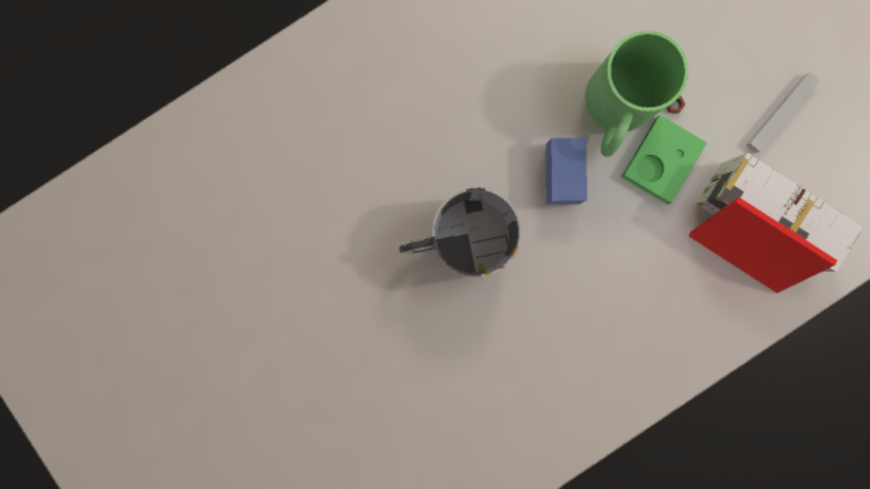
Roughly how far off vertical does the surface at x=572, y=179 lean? 90°
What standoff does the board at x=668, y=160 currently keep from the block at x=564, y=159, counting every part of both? 0.04 m
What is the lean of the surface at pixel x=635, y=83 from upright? 90°
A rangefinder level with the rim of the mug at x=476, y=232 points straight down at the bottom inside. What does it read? 0.08 m
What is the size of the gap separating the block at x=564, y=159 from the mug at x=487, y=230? 0.04 m
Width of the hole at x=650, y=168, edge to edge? 0.03 m
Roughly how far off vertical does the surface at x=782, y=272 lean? 20°
